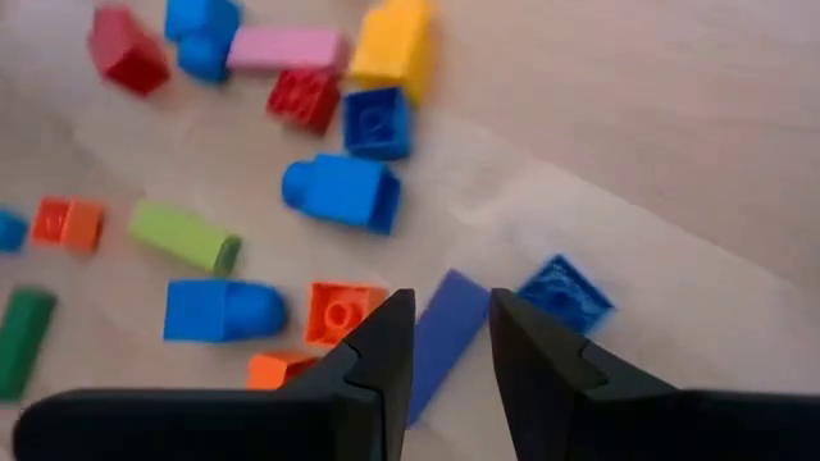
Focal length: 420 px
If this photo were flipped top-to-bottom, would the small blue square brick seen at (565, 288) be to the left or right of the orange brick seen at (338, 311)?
Right.
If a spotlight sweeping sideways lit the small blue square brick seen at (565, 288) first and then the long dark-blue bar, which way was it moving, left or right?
Left.
